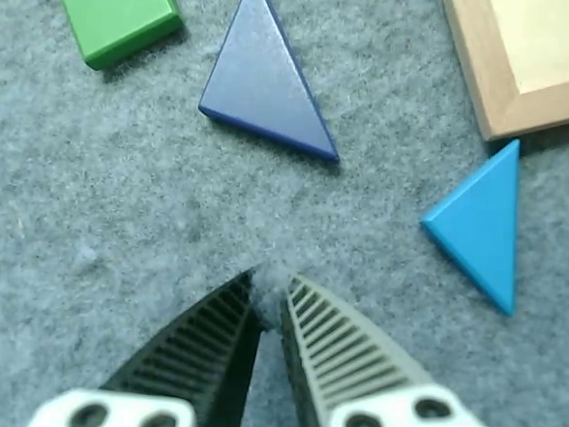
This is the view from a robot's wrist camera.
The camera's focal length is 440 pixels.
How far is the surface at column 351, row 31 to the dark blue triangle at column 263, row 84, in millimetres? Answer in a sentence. The Euclidean distance from the surface at column 351, row 31 to the dark blue triangle at column 263, row 84 measures 33 mm.
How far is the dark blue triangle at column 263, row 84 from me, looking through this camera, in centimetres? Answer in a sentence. The estimated depth of the dark blue triangle at column 263, row 84 from the camera is 13.1 cm.
